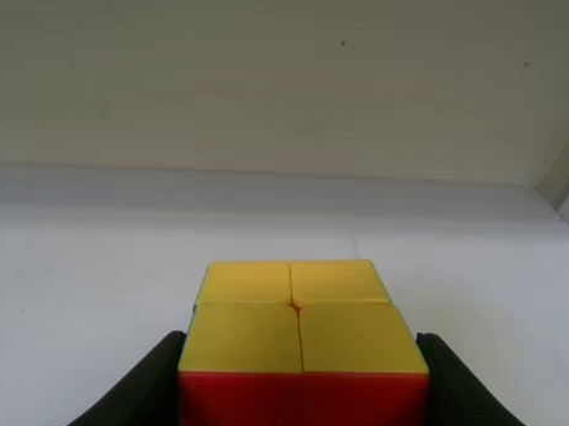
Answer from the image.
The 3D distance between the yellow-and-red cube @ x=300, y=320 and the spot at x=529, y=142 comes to 31.5 centimetres.
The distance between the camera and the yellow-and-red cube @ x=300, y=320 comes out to 8.7 centimetres.
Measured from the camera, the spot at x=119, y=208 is 26.8 centimetres away.
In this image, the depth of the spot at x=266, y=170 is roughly 31.1 centimetres.
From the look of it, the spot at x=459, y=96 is 29.1 centimetres from the camera.
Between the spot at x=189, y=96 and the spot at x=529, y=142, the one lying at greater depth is the spot at x=529, y=142.
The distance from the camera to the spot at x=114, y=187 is 28.3 centimetres.
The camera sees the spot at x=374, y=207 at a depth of 31.0 centimetres.
